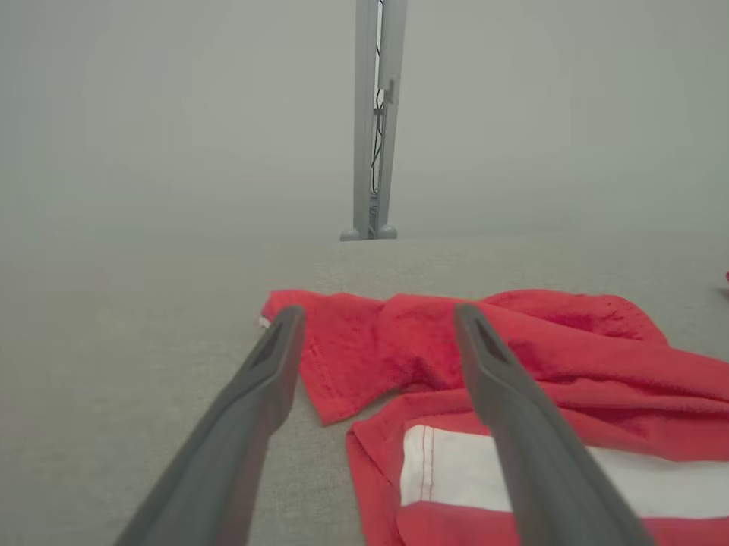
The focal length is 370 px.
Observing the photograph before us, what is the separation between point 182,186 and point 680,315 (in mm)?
706

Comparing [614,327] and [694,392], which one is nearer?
[694,392]

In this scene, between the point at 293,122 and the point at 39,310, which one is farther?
the point at 293,122

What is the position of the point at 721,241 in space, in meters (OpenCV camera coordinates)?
(0.510, -0.046, 0.493)

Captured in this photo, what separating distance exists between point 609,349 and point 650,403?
0.115ft

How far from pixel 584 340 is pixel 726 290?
300 millimetres

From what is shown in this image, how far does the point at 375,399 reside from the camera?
233 millimetres

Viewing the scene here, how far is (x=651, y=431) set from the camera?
192mm

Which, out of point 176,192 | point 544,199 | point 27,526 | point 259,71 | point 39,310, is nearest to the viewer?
point 27,526

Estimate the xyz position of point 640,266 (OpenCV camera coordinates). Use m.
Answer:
(0.314, -0.008, 0.403)

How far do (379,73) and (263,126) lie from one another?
7.96 inches

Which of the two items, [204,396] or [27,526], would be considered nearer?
[27,526]

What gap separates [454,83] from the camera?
0.614m

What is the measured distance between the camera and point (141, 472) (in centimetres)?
20.1

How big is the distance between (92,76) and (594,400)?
715 millimetres

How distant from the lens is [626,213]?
781mm

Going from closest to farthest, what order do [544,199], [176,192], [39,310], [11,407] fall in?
[11,407], [39,310], [176,192], [544,199]

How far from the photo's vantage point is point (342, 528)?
179 mm

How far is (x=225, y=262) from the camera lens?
0.396m

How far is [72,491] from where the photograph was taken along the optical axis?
193 millimetres

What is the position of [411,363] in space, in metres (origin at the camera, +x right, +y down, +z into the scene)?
(0.028, 0.055, 0.222)

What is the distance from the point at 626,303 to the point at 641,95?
1.974 feet

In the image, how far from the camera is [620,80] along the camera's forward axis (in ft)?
2.066
